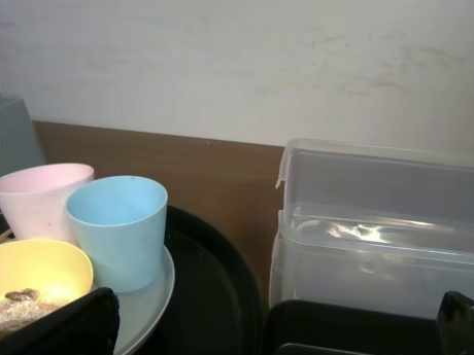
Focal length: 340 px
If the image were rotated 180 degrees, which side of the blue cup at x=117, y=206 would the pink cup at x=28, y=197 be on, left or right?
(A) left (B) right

B

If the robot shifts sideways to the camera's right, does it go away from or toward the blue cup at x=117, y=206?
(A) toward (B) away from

B

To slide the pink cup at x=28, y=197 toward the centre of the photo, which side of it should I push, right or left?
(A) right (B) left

B

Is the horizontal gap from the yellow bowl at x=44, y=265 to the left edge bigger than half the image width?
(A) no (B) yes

A

